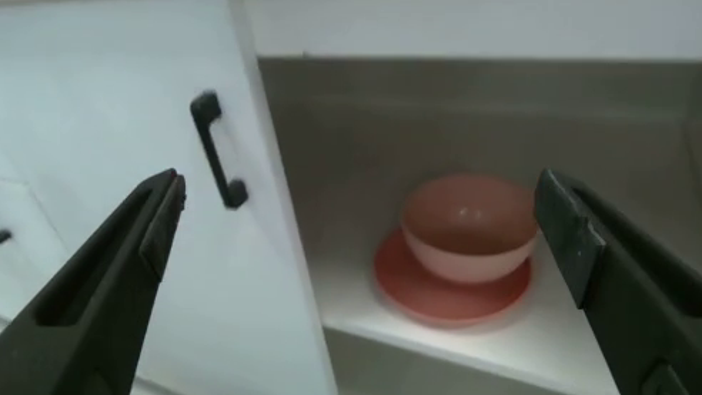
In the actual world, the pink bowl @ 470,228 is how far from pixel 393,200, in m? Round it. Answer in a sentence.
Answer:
I get 0.12 m.
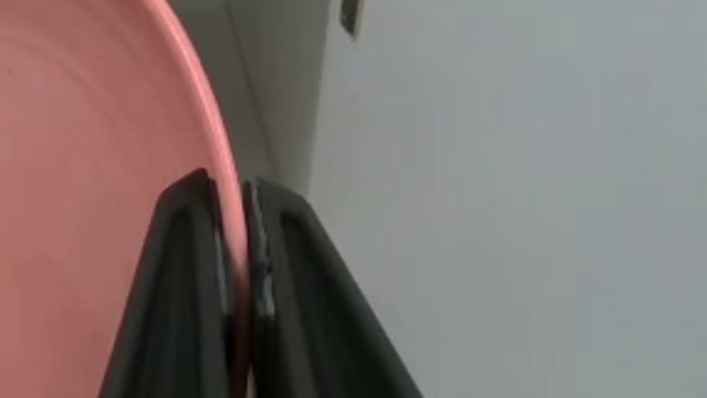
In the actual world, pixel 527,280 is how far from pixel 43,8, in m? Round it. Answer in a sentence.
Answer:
I get 0.23 m.
